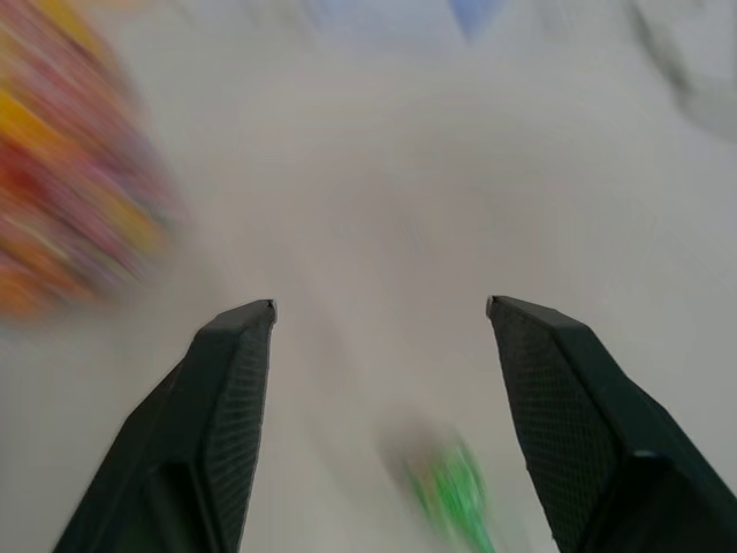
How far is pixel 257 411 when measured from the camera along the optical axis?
0.270 feet

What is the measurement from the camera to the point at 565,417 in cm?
6.8

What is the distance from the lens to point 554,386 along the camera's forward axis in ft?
0.237

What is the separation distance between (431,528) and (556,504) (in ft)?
0.348

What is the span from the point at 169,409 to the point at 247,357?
1.7 cm

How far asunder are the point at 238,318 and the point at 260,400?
16 mm

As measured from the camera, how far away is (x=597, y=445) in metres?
0.061

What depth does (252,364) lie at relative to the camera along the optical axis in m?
0.081

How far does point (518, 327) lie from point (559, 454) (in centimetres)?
2.5

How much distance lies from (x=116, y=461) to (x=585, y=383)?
6.5 centimetres

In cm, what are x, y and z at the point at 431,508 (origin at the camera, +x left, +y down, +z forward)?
(-2.6, 8.6, 16.6)

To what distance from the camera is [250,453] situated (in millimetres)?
77

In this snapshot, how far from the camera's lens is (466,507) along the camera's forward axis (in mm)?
164

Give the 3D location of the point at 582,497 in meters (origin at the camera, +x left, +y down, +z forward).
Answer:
(-0.032, 0.032, 0.064)

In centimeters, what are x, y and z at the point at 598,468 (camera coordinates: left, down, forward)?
(-3.2, 2.6, 6.1)

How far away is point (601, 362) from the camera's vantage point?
6.8cm

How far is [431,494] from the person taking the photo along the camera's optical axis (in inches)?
6.64
